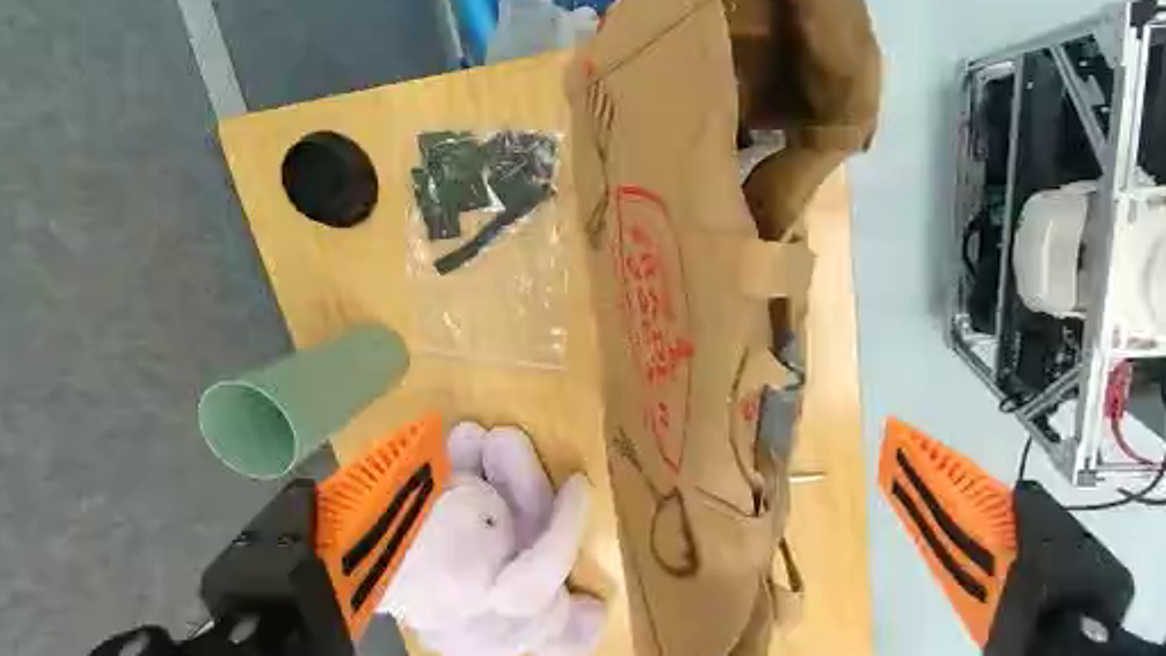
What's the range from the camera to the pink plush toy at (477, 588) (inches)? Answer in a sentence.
The pink plush toy at (477, 588) lies at roughly 18.1in from the camera.
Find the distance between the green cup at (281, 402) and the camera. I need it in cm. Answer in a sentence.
The green cup at (281, 402) has a depth from the camera of 42.1cm.
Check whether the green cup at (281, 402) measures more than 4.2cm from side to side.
yes
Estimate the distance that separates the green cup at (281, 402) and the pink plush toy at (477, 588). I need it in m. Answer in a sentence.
In the real scene, the green cup at (281, 402) and the pink plush toy at (477, 588) are separated by 0.220m, point to point.
